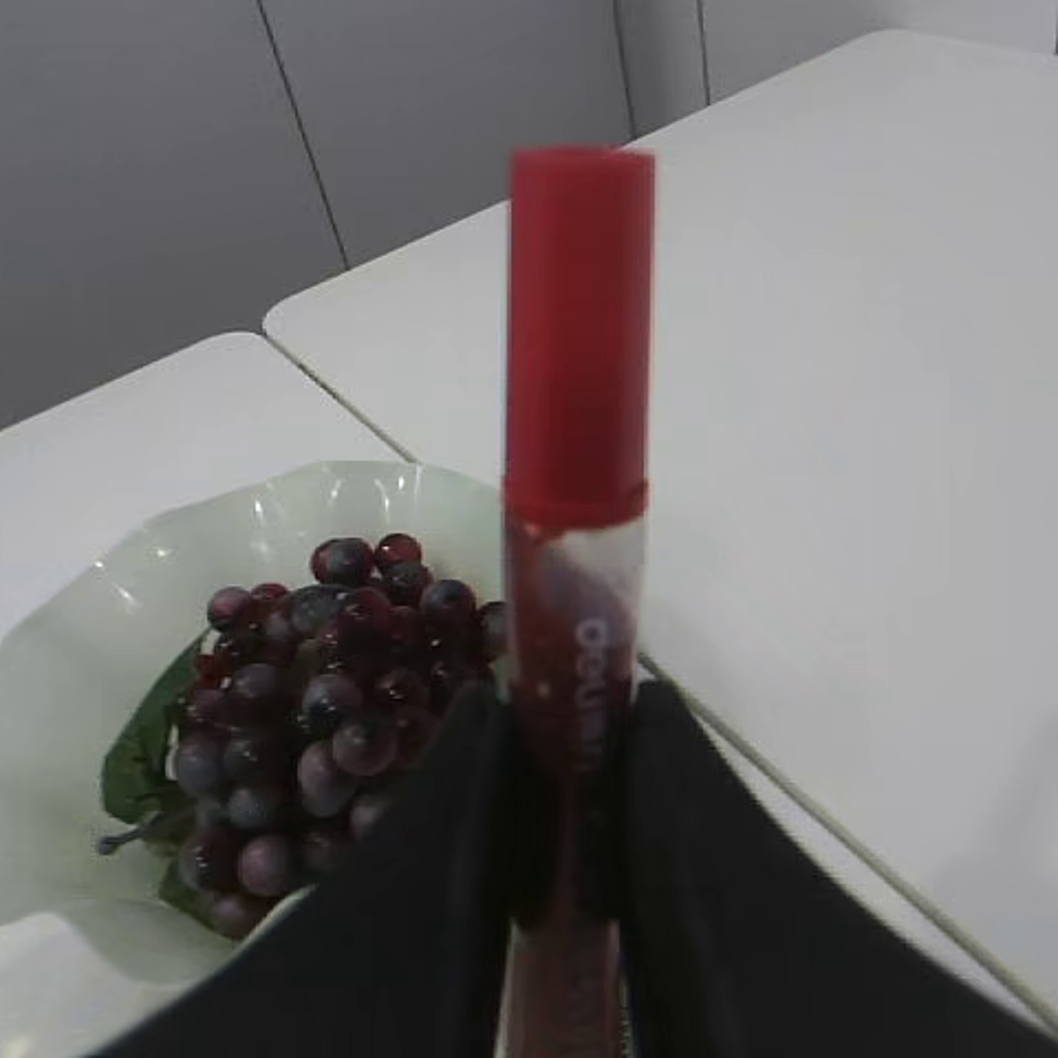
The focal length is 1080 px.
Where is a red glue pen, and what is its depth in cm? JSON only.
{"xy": [583, 199], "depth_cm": 8.5}
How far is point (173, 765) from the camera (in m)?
0.335
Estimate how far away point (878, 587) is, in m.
0.420
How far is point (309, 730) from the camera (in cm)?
32.1
